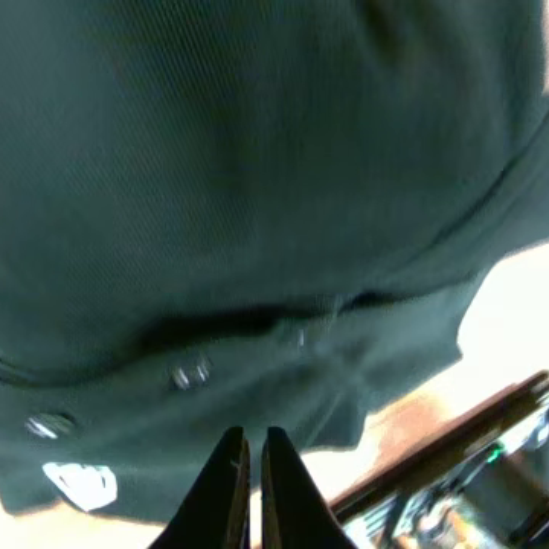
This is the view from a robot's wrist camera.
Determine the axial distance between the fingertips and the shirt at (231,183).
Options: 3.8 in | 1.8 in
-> 1.8 in
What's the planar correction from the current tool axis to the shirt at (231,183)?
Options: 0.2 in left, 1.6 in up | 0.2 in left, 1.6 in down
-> 0.2 in left, 1.6 in up
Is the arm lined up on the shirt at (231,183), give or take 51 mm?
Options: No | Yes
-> Yes
